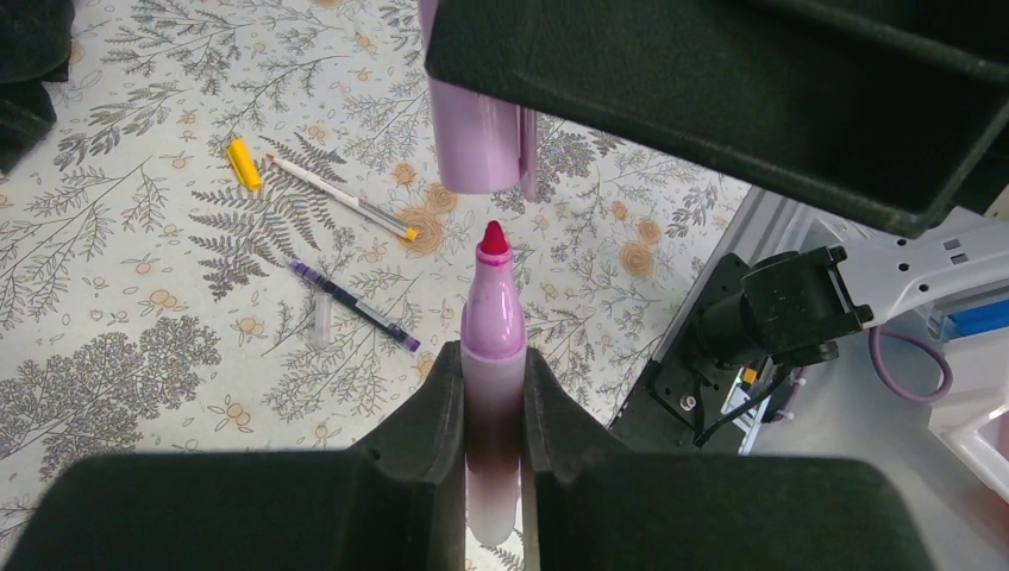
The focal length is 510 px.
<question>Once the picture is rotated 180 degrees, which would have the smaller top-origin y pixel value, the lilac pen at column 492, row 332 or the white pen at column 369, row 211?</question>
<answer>the lilac pen</answer>
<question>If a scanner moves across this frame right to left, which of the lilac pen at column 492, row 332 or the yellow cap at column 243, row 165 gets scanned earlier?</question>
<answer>the lilac pen</answer>
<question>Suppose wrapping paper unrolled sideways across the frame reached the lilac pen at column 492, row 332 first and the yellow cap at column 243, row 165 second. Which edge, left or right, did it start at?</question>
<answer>right</answer>
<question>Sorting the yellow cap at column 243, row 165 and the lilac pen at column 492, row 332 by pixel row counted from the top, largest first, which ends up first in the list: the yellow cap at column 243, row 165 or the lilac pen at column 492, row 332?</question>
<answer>the lilac pen</answer>
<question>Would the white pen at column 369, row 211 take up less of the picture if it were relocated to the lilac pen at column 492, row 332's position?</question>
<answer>no</answer>
